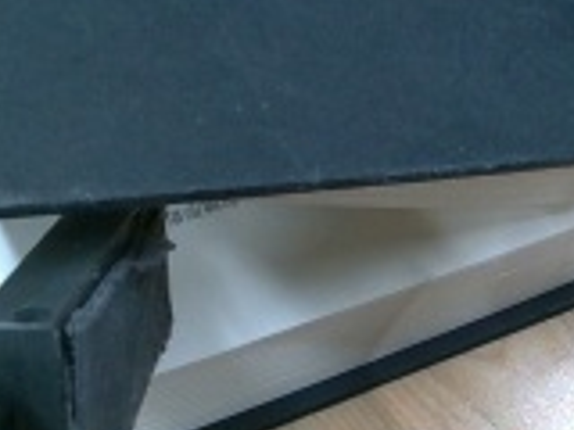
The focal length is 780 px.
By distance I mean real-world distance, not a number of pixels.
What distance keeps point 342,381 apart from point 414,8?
68 mm

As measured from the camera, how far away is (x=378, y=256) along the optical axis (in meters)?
0.125

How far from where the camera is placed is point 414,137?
0.095 meters

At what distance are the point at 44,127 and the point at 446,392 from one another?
0.093 metres

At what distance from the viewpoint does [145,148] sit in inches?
3.31

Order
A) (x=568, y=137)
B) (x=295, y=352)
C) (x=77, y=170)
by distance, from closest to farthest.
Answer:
1. (x=77, y=170)
2. (x=568, y=137)
3. (x=295, y=352)

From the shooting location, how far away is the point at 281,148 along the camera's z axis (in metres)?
0.089

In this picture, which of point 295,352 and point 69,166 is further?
point 295,352

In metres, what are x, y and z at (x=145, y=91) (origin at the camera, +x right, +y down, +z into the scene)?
(-0.016, -0.014, 0.090)

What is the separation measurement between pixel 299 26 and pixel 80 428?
2.55 inches

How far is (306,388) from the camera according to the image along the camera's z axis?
5.66 inches

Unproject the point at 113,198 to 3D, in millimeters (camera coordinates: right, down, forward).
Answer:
(-17, -2, 79)

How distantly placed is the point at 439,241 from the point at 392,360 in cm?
3.4

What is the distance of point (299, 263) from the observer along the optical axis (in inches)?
4.81

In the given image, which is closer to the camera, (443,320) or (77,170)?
(77,170)

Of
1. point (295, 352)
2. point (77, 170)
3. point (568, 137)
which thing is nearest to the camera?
point (77, 170)

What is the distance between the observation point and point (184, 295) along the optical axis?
4.39 inches

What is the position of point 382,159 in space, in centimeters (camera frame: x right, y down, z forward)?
(1.1, -0.7, 9.2)

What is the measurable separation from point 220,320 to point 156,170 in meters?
0.033

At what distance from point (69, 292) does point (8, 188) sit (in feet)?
0.044

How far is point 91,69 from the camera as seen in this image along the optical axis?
91 mm

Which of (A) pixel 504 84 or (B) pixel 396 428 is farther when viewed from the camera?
(B) pixel 396 428

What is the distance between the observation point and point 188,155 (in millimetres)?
85
